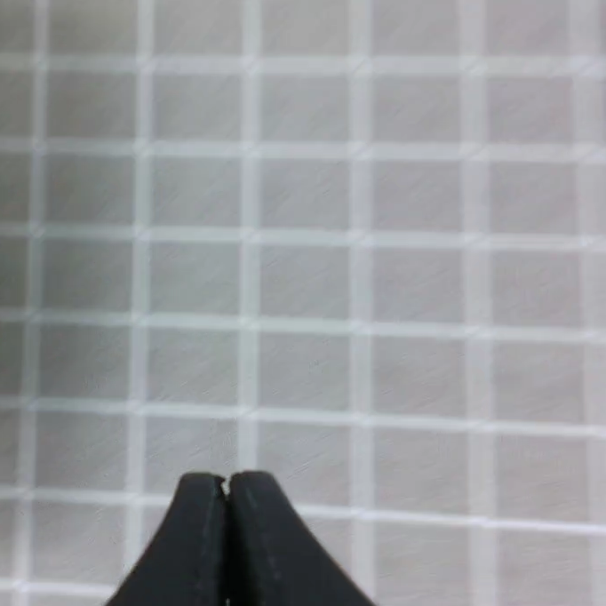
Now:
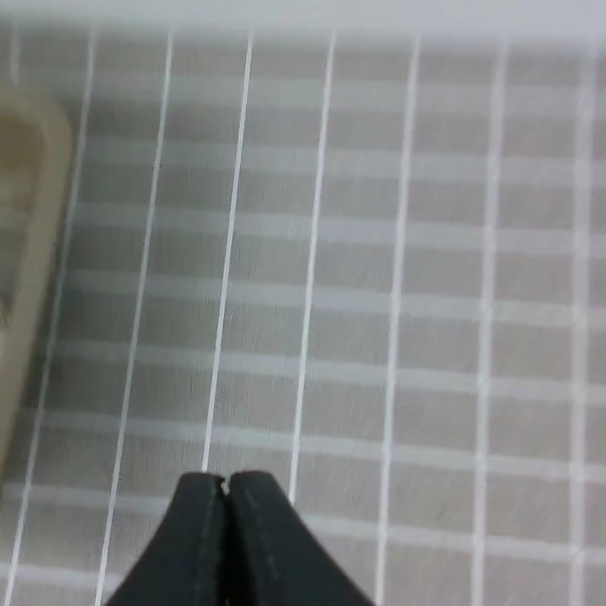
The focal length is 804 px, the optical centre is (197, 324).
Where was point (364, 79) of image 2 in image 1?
out of view
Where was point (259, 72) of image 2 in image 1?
out of view
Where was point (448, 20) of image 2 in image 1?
out of view
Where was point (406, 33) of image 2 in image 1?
out of view
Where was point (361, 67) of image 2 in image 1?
out of view
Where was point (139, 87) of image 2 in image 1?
out of view
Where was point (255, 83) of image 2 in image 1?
out of view
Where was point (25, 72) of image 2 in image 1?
out of view
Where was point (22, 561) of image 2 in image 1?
out of view
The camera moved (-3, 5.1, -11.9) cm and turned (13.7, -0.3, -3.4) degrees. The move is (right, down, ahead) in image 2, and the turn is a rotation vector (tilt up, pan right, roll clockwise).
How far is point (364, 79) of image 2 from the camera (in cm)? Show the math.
In image 1: out of view, so can't triangulate
Depth: about 49.4 cm
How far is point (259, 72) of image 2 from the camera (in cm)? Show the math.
In image 1: out of view, so can't triangulate
Depth: about 50.2 cm
